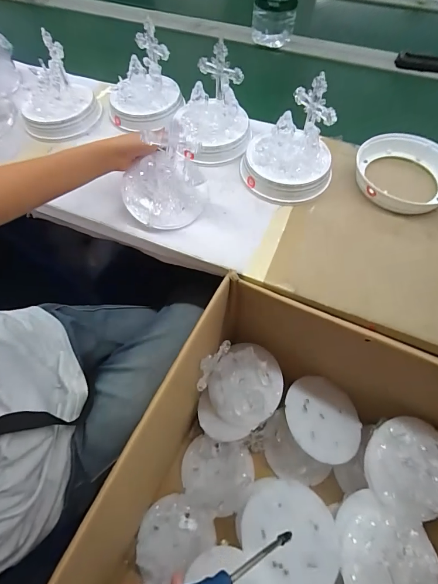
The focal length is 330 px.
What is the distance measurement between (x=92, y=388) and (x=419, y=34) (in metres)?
1.23

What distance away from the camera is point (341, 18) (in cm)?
87.2

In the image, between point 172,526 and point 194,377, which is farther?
point 172,526

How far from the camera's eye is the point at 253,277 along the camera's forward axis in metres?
0.46

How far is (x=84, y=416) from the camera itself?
20.11 inches

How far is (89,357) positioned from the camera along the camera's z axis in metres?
0.57

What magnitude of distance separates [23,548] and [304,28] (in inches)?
53.14

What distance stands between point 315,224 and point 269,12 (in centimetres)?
55.1

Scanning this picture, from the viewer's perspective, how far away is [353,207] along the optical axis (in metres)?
0.52

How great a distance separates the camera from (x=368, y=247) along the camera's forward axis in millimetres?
489

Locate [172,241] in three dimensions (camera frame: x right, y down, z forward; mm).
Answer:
(-71, -82, 491)

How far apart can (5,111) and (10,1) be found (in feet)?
2.23

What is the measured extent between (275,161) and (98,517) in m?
0.64

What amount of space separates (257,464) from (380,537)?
223 mm

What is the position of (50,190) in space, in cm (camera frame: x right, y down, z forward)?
(-22.7, -13.9, 42.1)

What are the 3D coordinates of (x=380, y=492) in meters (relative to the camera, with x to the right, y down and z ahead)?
(0.231, 0.281, 0.522)

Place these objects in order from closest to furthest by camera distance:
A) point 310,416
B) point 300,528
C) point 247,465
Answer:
point 300,528
point 310,416
point 247,465

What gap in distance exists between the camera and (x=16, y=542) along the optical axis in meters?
0.44

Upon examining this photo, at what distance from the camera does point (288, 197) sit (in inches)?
20.06

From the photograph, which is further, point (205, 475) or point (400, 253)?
point (205, 475)

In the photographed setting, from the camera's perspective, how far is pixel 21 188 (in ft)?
1.30

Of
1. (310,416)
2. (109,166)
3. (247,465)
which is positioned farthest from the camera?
(247,465)

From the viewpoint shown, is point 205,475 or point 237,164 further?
point 205,475
